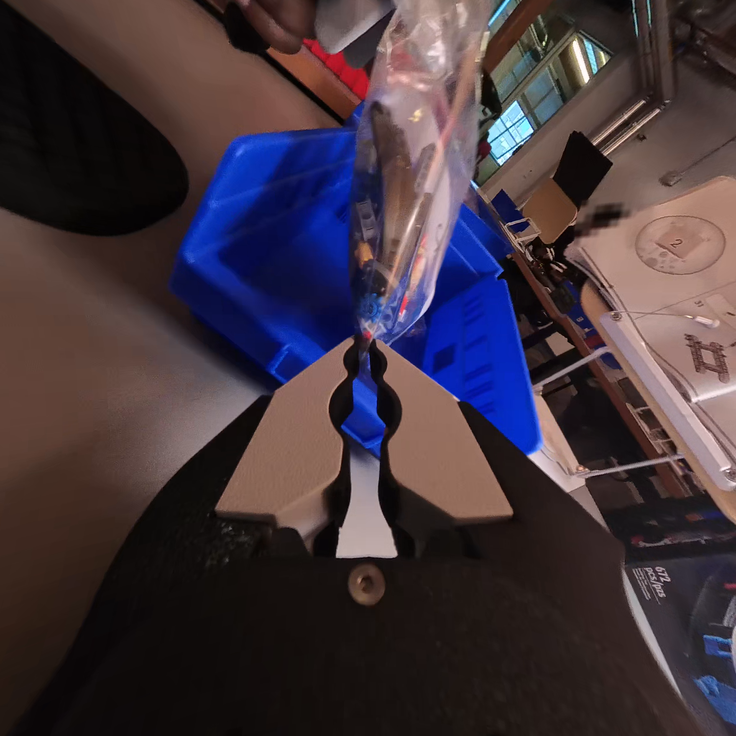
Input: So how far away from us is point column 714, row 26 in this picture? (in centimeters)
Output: 294.3 centimeters
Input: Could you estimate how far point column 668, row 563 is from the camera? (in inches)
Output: 16.0 inches
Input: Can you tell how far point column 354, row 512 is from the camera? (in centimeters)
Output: 19.6 centimeters
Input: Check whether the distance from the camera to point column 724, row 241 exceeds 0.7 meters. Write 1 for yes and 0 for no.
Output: 0
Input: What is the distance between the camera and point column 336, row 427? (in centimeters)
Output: 9.7 centimeters
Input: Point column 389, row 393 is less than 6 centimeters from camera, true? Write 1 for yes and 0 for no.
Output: 0
